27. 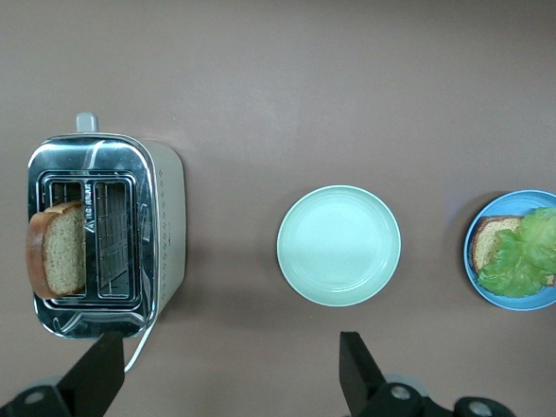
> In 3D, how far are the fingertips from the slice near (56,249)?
12.5 in
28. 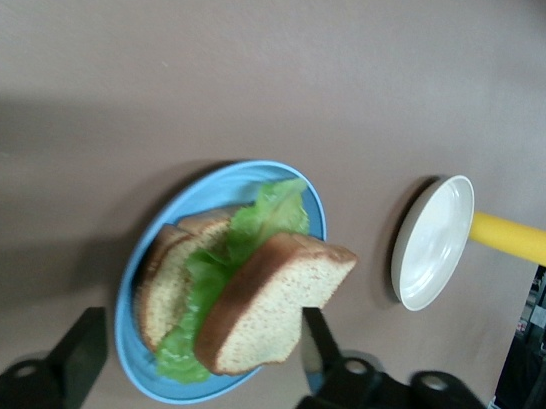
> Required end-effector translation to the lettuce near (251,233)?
1.0 in to the right, 0.3 in up, 4.6 in forward
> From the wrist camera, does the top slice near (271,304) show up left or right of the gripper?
Right
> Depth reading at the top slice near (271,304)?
8.9 in
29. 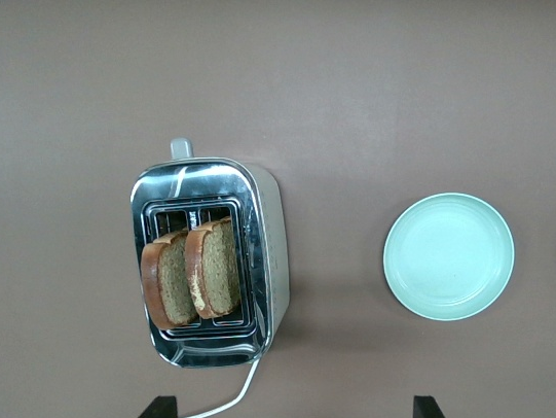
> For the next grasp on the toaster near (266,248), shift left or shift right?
Left
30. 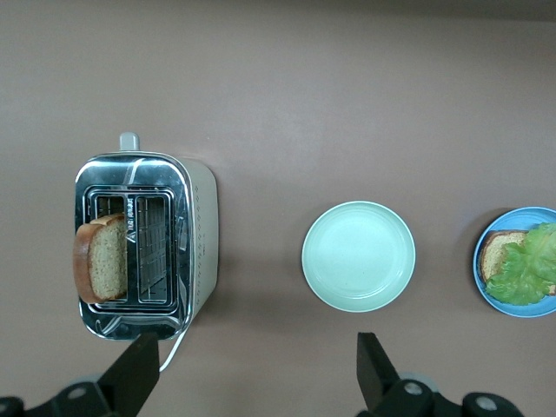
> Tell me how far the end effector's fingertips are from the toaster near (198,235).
12.2 in
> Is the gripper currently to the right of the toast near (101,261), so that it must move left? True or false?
True
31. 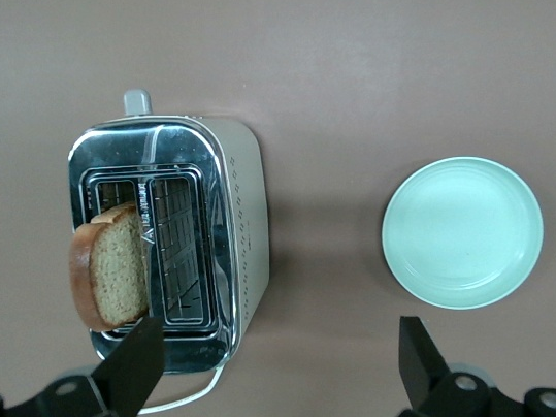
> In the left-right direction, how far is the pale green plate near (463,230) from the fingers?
8.3 in to the right
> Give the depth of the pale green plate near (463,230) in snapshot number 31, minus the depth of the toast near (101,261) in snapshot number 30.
4.4 in
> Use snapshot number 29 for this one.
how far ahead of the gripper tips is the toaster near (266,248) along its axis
11.9 in
